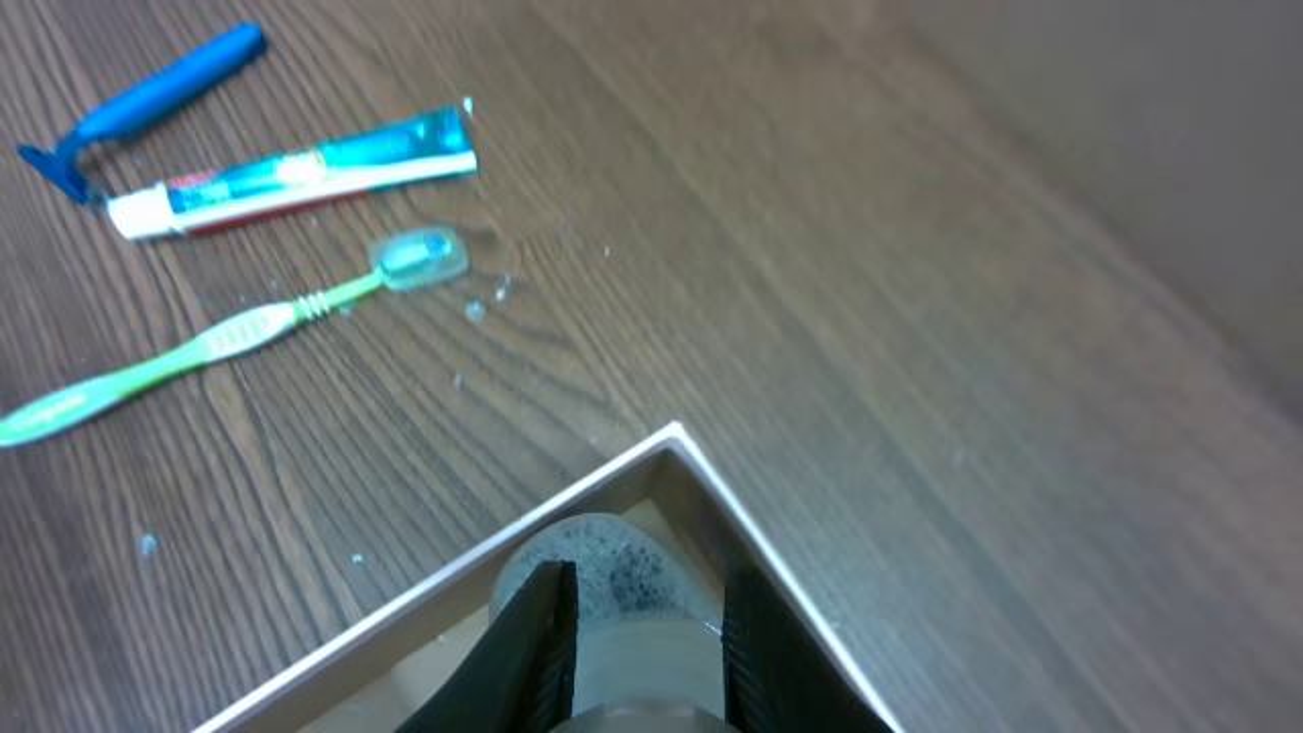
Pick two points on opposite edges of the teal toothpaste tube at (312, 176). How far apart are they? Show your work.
True size ~ 14.8 cm
Endpoints: (116, 226), (468, 138)
Size in the image = sqrt((468 - 116)**2 + (226 - 138)**2) = 363 px
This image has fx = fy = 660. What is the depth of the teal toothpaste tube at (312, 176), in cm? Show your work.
Distance from the camera = focal length * true size / size in the image = 660 * 14.8 / 363 = 26.9 cm
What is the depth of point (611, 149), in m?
0.316
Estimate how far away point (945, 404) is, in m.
0.282
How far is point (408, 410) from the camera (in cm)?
26.6
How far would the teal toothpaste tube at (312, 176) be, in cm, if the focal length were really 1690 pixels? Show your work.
Distance from the camera = focal length * true size / size in the image = 1690 * 14.8 / 363 = 68.9 cm
